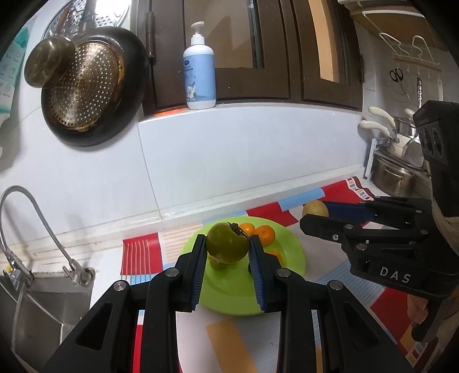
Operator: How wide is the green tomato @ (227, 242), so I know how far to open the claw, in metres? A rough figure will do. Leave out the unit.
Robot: 0.03
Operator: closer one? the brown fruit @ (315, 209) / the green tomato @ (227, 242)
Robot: green tomato
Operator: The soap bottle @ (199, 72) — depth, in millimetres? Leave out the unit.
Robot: 257
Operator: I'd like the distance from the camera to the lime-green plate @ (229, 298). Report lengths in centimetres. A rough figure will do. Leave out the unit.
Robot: 23
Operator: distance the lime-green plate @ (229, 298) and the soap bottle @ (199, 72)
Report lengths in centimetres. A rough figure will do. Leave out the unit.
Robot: 38
